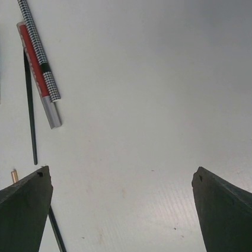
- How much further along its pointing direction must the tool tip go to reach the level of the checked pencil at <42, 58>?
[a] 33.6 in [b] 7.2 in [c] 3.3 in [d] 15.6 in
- [b] 7.2 in
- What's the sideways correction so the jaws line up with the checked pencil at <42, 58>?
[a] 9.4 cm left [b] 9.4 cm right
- [a] 9.4 cm left
